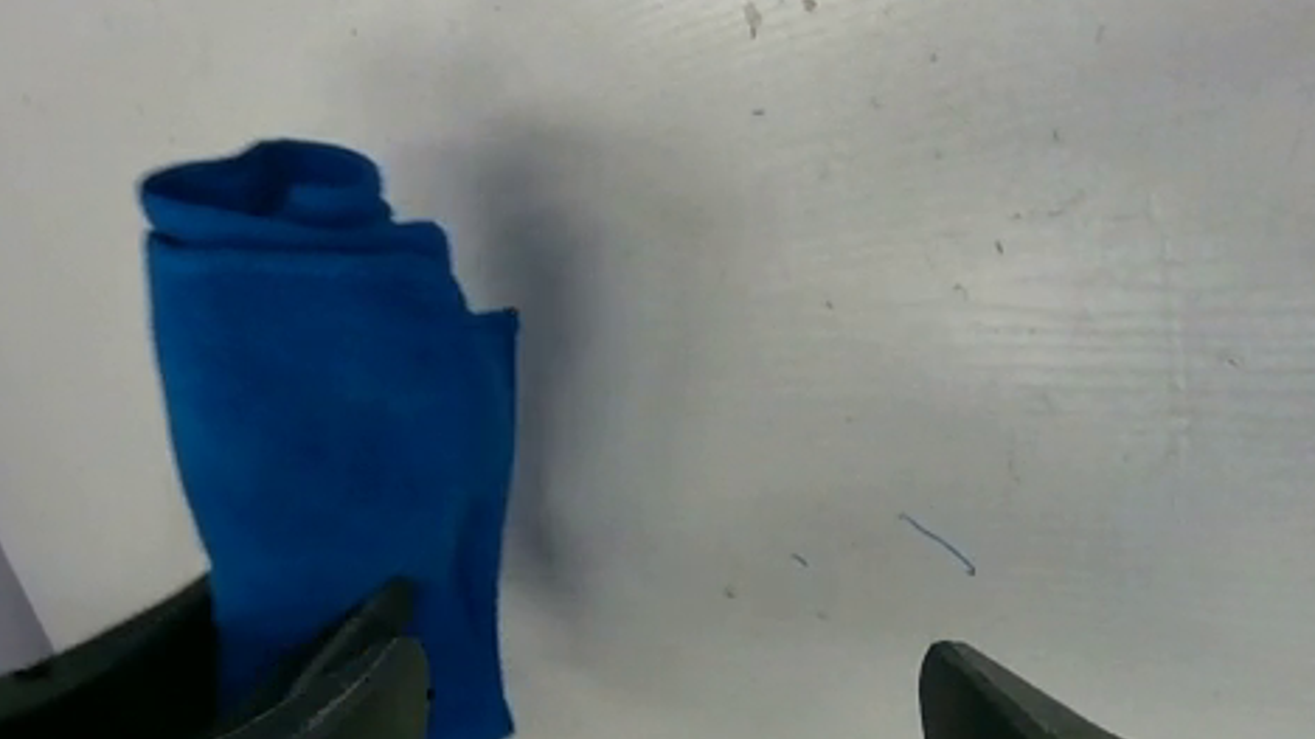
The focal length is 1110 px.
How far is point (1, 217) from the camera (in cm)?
50.5
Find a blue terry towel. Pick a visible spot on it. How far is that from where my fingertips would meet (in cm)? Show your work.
Where the fingertips would meet: pixel (672, 659), depth: about 14.9 cm
Blue terry towel: pixel (338, 389), depth: about 25.9 cm
Ahead = object depth - fingertip depth = 25.9 - 14.9 = 11.0 cm
Right of the fingertips: about -7.9 cm
Down from the fingertips: about -5.0 cm
Total distance = sqrt(ahead^2 + right^2 + down^2) = sqrt(11.0^2 + (-7.9)^2 + (-5.0)^2) = 14.4 cm
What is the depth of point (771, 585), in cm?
32.5
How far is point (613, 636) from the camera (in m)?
0.378
